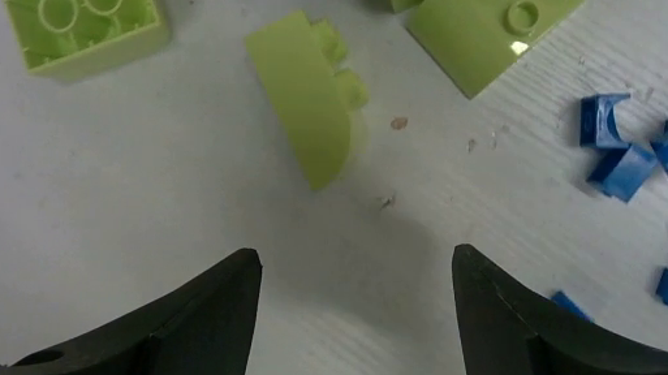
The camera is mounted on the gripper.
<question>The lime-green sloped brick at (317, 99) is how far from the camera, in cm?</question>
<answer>14.5 centimeters.</answer>
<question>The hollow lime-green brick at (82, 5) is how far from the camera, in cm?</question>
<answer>16.1 centimeters.</answer>
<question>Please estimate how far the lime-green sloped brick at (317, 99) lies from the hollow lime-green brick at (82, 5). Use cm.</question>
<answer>8.4 centimeters.</answer>
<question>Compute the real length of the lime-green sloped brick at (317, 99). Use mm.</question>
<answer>44 millimeters.</answer>
